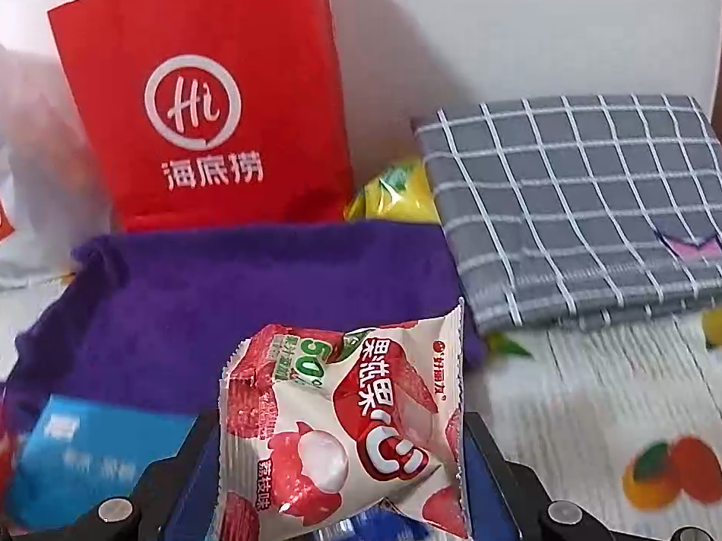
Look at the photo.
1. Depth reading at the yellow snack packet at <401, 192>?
The yellow snack packet at <401, 192> is at a depth of 40.3 centimeters.
